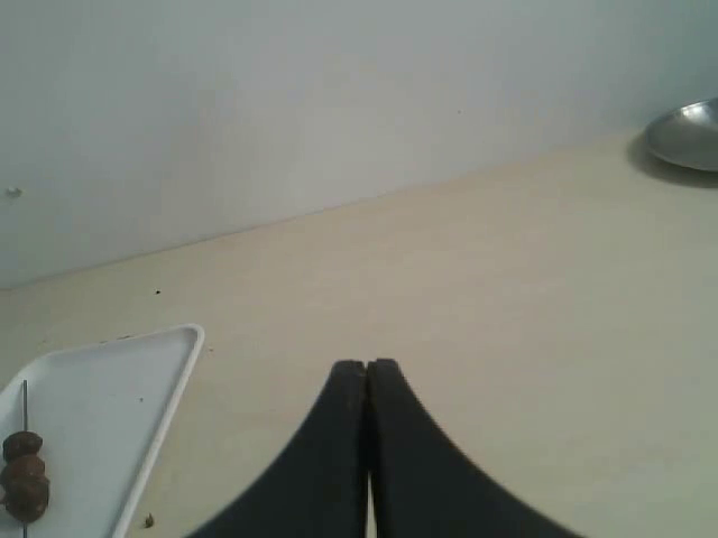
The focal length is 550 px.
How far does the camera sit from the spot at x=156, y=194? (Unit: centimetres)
66.1 centimeters.
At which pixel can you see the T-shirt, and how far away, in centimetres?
The camera can't see the T-shirt from here.
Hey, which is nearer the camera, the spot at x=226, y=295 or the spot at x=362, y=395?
The spot at x=362, y=395.
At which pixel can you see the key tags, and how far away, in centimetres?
The camera can't see the key tags from here.
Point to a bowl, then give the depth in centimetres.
x=687, y=135, 60.8 centimeters
